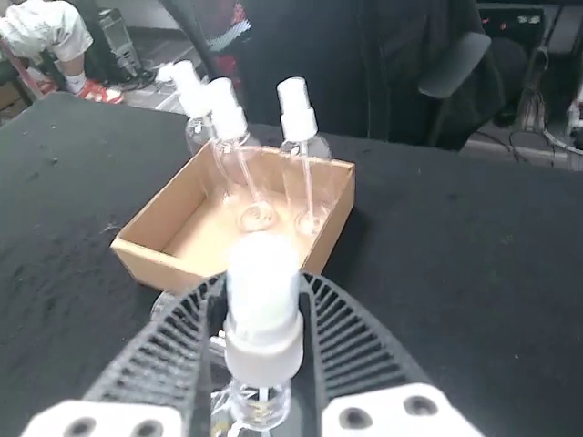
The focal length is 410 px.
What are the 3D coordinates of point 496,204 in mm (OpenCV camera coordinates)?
(181, -8, 356)

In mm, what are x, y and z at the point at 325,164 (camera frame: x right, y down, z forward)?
(29, -36, 298)

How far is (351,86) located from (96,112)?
1.199ft

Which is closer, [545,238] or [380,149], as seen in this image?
[545,238]

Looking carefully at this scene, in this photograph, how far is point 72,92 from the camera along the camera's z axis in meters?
1.574

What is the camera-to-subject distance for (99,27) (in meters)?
1.579

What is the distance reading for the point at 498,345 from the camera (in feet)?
0.906

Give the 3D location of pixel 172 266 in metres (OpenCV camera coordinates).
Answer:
(-0.075, 0.035, 0.274)

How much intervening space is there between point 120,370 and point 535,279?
309mm

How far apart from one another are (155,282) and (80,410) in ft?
0.809

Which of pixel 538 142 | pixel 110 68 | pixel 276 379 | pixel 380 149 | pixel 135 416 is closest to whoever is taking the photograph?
pixel 135 416

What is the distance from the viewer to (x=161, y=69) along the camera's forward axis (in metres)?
1.705

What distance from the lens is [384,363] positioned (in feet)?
0.293

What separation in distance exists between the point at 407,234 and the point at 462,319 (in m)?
0.082

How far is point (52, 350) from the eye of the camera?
0.311 meters

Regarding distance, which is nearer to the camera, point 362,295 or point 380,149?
point 362,295

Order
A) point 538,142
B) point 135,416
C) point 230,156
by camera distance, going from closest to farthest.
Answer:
point 135,416
point 230,156
point 538,142

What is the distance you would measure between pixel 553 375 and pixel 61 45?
5.214ft

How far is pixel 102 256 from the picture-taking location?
0.367 metres

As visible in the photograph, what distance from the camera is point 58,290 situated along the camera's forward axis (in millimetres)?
347

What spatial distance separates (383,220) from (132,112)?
0.348 m

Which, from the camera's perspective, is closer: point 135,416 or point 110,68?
point 135,416

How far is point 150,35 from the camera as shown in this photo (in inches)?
72.41
